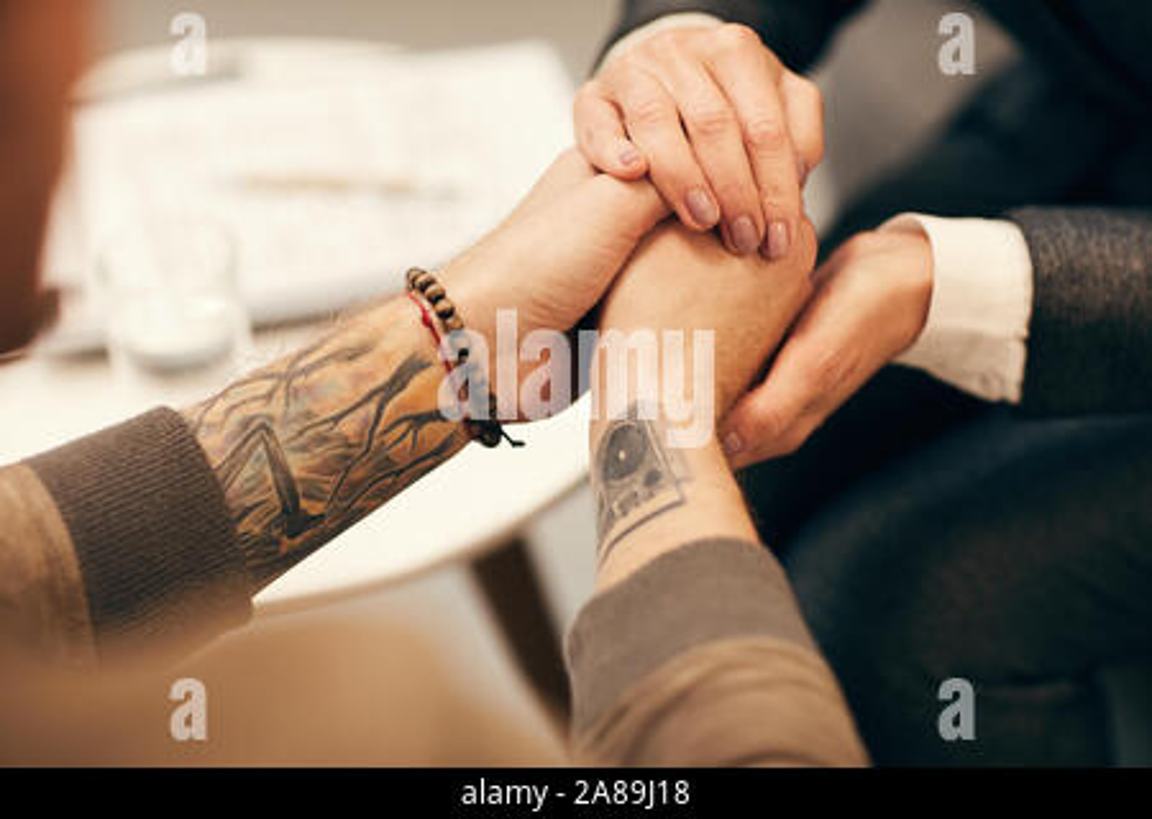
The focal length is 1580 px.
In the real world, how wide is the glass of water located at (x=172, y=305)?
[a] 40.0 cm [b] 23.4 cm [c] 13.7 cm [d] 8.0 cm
[d] 8.0 cm
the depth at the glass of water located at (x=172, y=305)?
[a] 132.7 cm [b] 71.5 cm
[b] 71.5 cm
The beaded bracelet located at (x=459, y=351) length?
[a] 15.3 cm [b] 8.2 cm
[b] 8.2 cm
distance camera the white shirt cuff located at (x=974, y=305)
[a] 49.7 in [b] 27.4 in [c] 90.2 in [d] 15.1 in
[b] 27.4 in
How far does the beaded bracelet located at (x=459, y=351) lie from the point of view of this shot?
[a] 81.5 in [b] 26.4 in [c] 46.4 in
[b] 26.4 in
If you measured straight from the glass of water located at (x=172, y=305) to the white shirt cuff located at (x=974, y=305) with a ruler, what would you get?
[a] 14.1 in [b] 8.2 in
[a] 14.1 in
